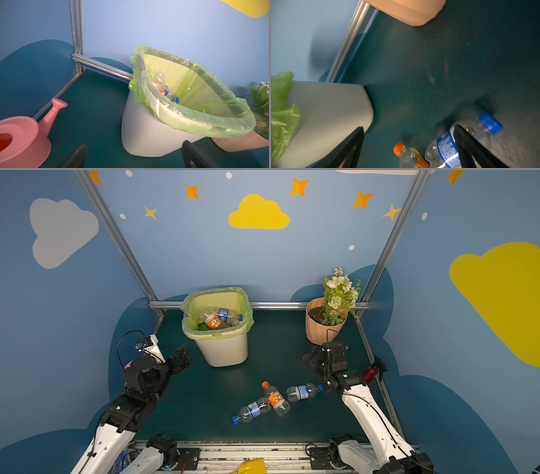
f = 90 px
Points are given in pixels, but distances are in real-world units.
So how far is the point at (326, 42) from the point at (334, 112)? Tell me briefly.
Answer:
roughly 32.9 cm
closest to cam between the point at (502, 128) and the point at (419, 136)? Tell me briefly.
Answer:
It looks like the point at (502, 128) is nearer.
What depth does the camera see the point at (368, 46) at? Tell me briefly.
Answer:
Somewhere near 46.9 cm.
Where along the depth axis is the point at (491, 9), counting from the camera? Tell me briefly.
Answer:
Around 19.0 cm.
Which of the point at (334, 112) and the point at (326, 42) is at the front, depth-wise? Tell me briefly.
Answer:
The point at (334, 112) is nearer the lens.
